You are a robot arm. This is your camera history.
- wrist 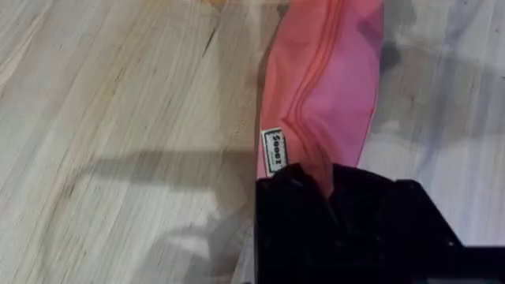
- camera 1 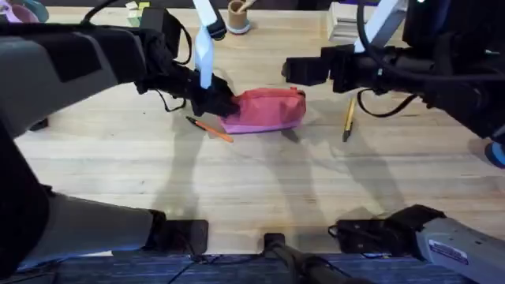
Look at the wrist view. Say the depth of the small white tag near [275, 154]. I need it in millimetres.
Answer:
200
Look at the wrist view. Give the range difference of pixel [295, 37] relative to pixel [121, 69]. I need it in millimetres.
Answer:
-55
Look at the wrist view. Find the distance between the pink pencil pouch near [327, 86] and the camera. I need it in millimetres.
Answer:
189
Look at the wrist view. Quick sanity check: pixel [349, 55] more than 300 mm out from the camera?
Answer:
no
